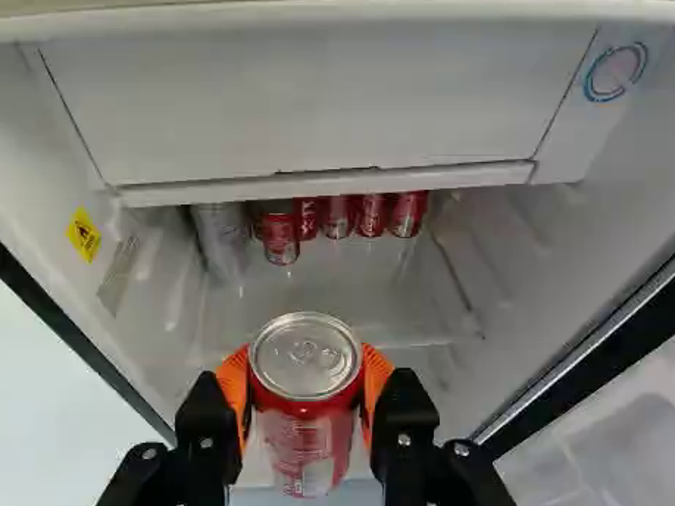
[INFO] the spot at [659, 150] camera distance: 10.1 inches
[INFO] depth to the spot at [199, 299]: 18.9 inches
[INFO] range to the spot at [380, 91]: 9.2 inches
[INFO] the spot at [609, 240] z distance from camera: 11.7 inches
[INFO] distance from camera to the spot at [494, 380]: 17.4 inches
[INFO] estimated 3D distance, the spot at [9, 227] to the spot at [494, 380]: 19.3 inches
